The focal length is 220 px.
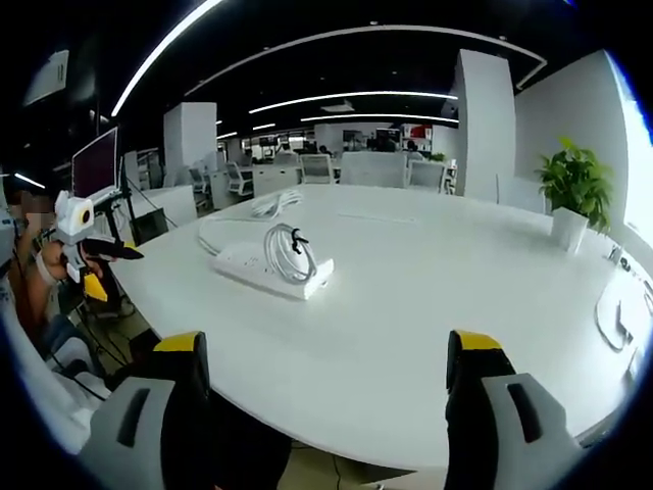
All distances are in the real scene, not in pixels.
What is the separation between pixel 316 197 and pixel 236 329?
0.723m

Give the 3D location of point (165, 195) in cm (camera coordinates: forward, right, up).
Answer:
(158.8, -152.8, 49.4)

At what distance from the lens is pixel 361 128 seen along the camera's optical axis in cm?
454.2

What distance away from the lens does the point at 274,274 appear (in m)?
0.309

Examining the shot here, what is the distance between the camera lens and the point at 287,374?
0.182 m

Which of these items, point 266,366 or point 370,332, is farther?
point 370,332

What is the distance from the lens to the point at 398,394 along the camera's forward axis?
0.155 metres

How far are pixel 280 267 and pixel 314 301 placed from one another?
68mm

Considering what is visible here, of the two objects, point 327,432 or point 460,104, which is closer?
point 327,432

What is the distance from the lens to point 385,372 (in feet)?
0.590

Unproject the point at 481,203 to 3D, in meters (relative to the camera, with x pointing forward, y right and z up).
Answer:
(0.851, 0.749, 0.215)

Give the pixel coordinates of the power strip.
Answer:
[267,272]

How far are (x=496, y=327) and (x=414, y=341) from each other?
12.4 centimetres

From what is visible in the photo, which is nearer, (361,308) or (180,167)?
(361,308)

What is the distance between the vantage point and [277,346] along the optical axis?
0.705 feet

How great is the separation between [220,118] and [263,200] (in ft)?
17.967

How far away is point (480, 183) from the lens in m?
1.822

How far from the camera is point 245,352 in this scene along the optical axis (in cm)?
20.3
